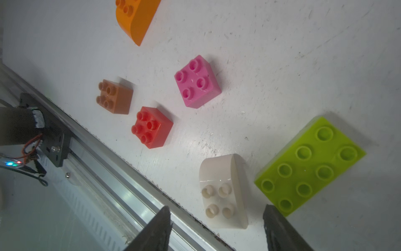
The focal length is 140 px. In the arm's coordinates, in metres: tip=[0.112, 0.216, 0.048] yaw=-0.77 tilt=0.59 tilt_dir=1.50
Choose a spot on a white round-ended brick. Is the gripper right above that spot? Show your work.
White round-ended brick: pixel (221, 190)
Spot straight below the gripper: (223, 196)
Offset right in the picture ~ -0.001 m
Offset up in the picture ~ 0.004 m
Picture right, in the arm's axes = (cos(yaw), sin(yaw)) = (cos(-0.77), sin(-0.77)) = (0.718, -0.696)
Picture up, in the arm's axes = (-sin(yaw), cos(yaw)) = (0.696, 0.718)
Move = offset right * picture right + offset up * picture up = -0.001 * (0.718, -0.696) + 0.004 * (0.696, 0.718) = (0.002, 0.004) m
Target = tip + move = (0.112, 0.216) + (0.002, 0.004) = (0.114, 0.220) m
Length of the move = sqrt(0.002**2 + 0.004**2) = 0.004 m
Lined up (within 0.02 m)? 0.004 < 0.02, so yes
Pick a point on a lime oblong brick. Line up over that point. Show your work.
Lime oblong brick: pixel (310, 165)
Spot straight below the gripper: (223, 196)
Offset right in the picture ~ 0.058 m
Offset up in the picture ~ 0.030 m
Picture right, in the arm's axes = (cos(yaw), sin(yaw)) = (cos(-0.77), sin(-0.77)) = (0.718, -0.696)
Picture up, in the arm's axes = (-sin(yaw), cos(yaw)) = (0.696, 0.718)
Move = offset right * picture right + offset up * picture up = 0.058 * (0.718, -0.696) + 0.030 * (0.696, 0.718) = (0.063, -0.019) m
Target = tip + move = (0.112, 0.216) + (0.063, -0.019) = (0.175, 0.197) m
Length of the move = sqrt(0.063**2 + (-0.019)**2) = 0.066 m
Lined up to begin with (within 0.02 m)? 0.066 >= 0.02, so no
